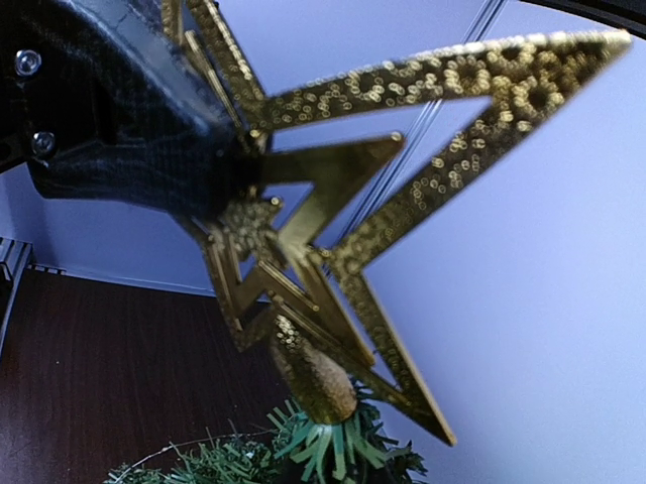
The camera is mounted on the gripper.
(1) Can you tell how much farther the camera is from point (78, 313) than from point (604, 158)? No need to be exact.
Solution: Roughly 7 cm farther from the camera.
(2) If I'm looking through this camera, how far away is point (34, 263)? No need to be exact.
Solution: Close to 55 cm.
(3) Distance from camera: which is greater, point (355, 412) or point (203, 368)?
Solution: Point (203, 368) lies farther out.
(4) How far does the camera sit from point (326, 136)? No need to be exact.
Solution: Its depth is about 67 cm.
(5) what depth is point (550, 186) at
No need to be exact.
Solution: Estimated at 50 cm.
